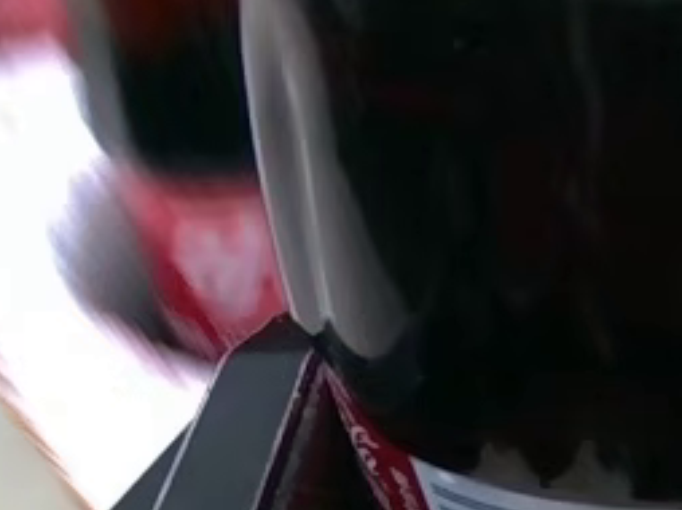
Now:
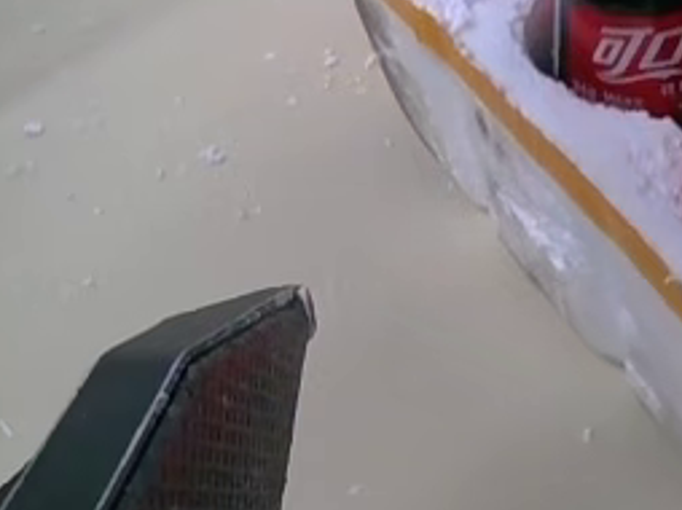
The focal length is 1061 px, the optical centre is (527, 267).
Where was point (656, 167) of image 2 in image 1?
hidden
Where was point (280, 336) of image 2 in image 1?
on the gripper
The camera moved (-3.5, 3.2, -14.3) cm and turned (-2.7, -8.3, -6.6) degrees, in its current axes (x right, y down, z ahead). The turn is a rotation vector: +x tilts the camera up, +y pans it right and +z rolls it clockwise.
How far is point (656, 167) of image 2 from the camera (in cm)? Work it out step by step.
Same point in image 1: hidden, so can't triangulate
Estimated depth ≈ 25.4 cm
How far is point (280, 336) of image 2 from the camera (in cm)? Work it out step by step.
Same point in image 1: it moves with the camera, so can't triangulate
Estimated depth ≈ 9.1 cm
